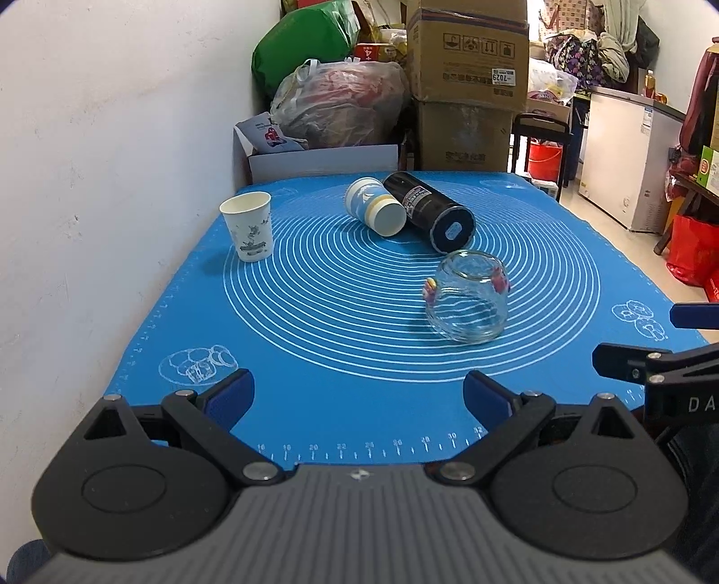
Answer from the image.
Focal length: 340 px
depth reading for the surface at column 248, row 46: 0.725 metres.
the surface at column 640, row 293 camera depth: 0.337 metres.
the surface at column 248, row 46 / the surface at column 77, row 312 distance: 0.864 metres.
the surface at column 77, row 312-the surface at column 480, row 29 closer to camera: The surface at column 77, row 312.
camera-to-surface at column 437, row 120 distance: 0.754 metres.
